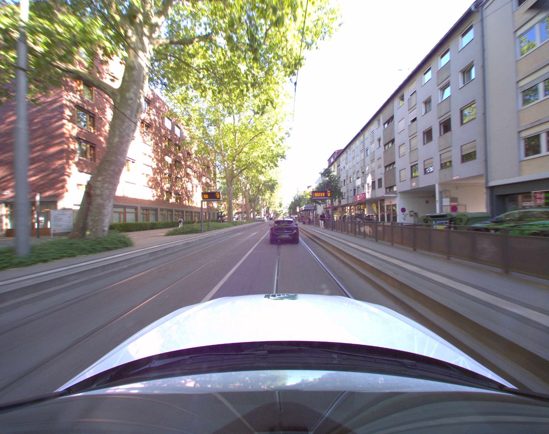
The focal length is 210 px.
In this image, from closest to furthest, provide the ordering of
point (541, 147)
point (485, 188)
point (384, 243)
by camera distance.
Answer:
1. point (384, 243)
2. point (541, 147)
3. point (485, 188)

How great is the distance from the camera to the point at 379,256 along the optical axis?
5.99 m

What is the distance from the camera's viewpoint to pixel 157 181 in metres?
31.9

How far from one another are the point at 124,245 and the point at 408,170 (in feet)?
82.1

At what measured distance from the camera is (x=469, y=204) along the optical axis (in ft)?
57.9

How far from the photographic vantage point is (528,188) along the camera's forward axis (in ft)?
37.0

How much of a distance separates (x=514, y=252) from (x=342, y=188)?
43.2m

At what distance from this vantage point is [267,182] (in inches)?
2058

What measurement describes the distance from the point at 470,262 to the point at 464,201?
1677 centimetres

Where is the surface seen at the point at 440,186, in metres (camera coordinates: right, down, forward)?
(13.95, -2.51, 17.68)

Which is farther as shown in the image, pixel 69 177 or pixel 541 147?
pixel 69 177

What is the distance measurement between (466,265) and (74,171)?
2768 centimetres

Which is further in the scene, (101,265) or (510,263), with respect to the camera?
(101,265)

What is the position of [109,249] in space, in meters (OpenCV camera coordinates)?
(-6.87, 1.35, 8.37)

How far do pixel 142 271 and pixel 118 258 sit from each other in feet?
3.51

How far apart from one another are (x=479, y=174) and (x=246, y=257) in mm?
16933

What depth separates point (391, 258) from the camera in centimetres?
567

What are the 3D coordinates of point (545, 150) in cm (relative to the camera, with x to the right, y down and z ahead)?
(1372, -329, 1055)

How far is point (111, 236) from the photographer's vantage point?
8.83m

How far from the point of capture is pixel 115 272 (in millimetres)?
5847

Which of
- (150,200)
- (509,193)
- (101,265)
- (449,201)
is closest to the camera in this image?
(101,265)

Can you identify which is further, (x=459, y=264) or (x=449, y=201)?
(x=449, y=201)

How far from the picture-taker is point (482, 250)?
4.71 meters
